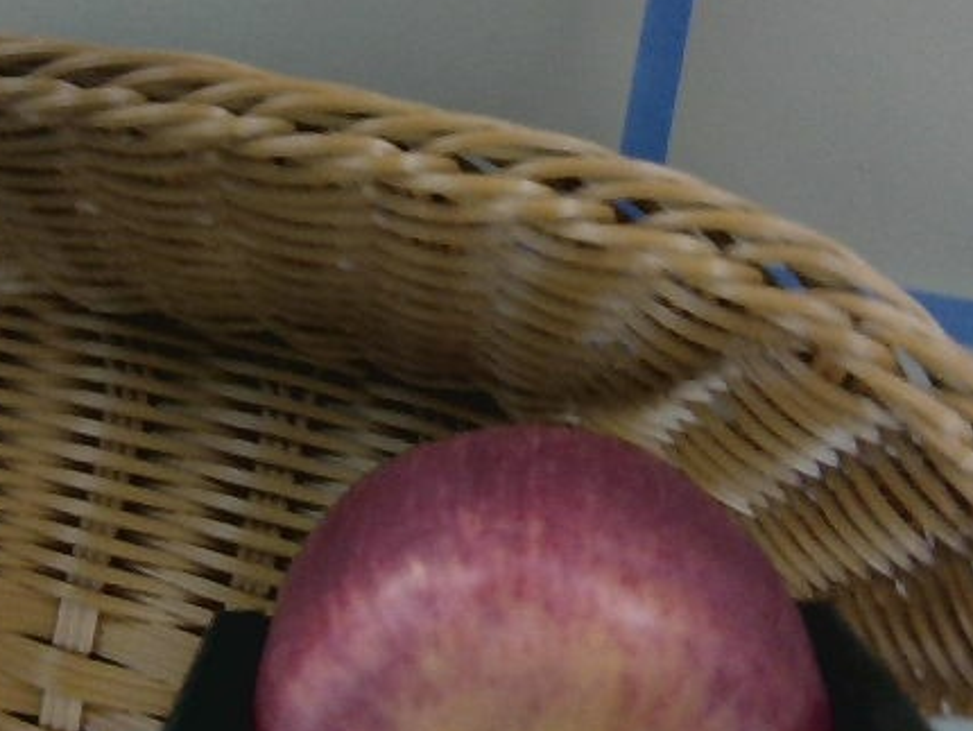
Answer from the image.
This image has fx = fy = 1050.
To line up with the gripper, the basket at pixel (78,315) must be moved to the right in this image.
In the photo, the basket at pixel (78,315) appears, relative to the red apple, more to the left.
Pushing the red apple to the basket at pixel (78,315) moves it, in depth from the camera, farther
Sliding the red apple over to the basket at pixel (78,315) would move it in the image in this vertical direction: up.
